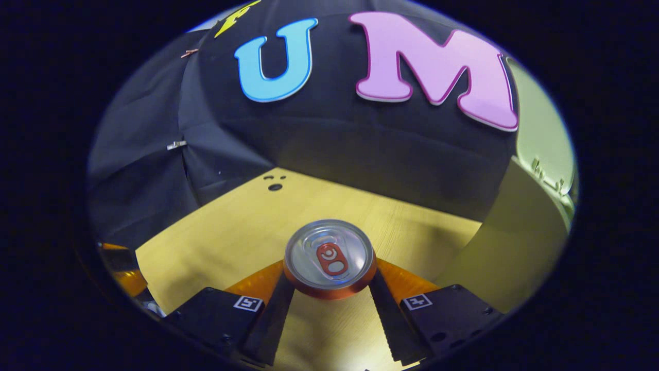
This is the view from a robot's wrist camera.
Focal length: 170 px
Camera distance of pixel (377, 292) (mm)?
89 millimetres
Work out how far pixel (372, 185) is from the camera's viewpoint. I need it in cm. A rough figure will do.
51 centimetres
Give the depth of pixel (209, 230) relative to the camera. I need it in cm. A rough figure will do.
38 centimetres
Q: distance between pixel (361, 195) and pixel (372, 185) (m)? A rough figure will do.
0.06 metres
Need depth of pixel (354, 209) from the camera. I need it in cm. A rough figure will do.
47 centimetres
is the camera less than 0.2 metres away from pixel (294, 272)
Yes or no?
yes
